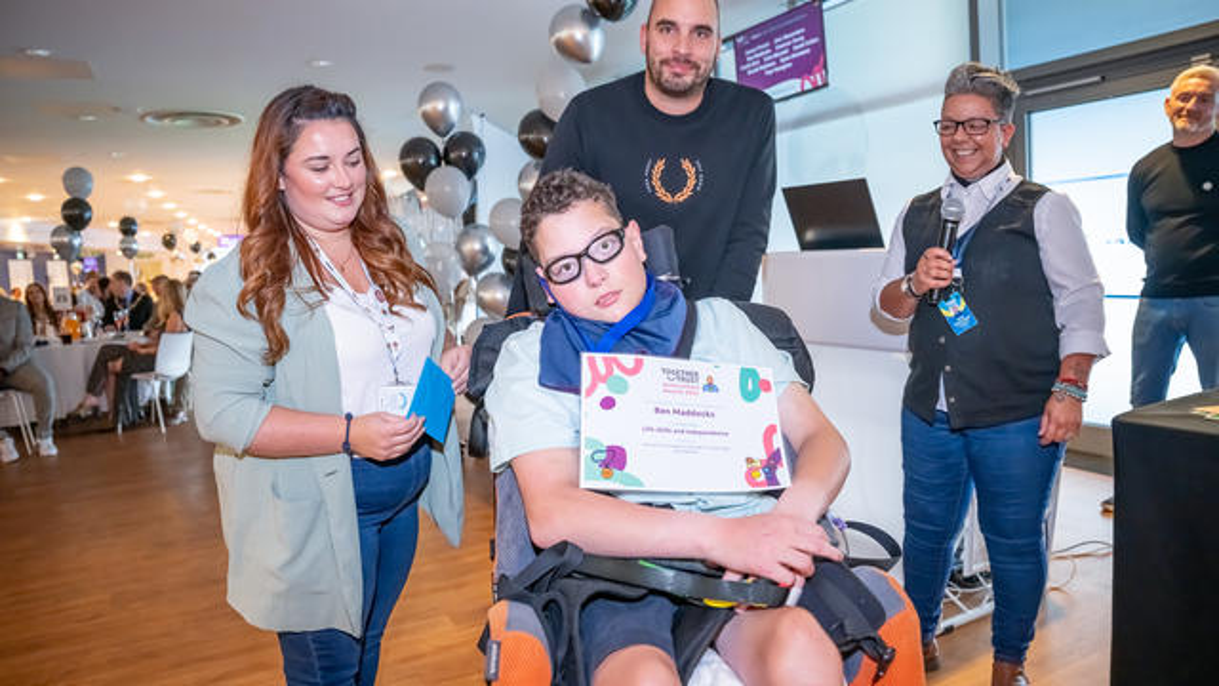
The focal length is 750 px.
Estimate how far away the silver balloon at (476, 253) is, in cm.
535.5
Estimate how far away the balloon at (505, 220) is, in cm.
491.4
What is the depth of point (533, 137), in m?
4.92
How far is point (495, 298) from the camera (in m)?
4.90
